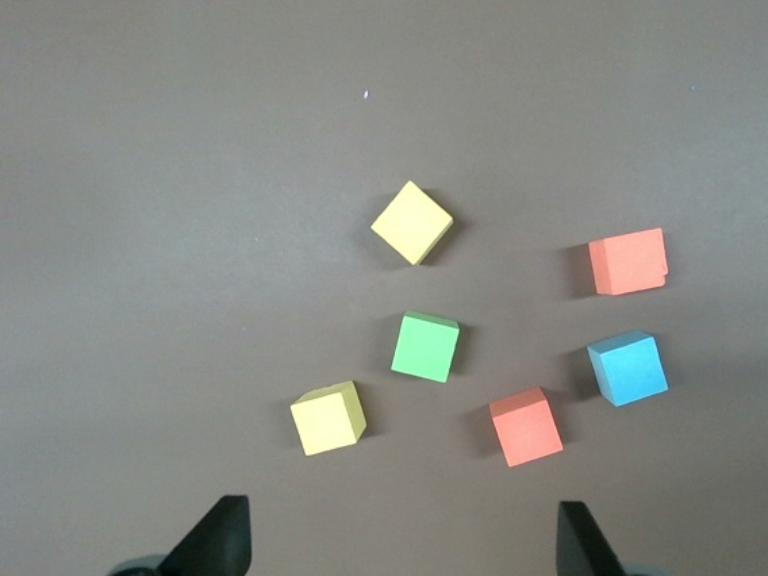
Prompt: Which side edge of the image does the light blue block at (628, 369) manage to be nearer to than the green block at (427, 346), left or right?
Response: Right

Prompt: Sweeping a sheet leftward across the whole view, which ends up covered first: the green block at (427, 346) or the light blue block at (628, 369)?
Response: The light blue block

